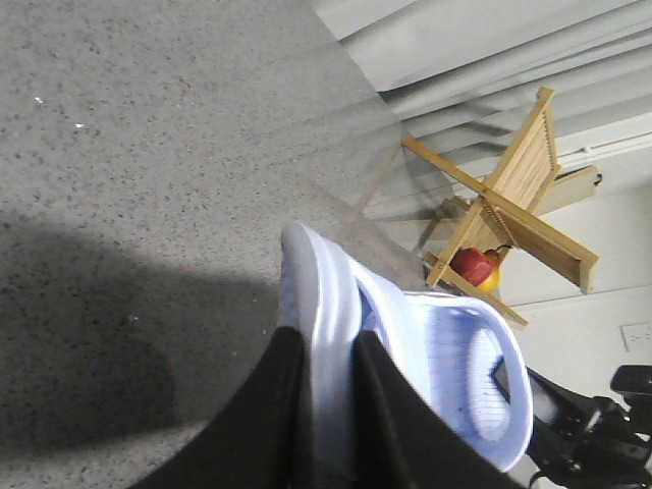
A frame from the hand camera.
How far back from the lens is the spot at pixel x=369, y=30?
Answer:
77.1 centimeters.
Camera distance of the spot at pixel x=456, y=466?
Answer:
It's about 6.7 centimeters away.
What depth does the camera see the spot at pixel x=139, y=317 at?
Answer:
I'd estimate 28.5 centimeters.
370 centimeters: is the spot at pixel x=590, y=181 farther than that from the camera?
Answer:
no
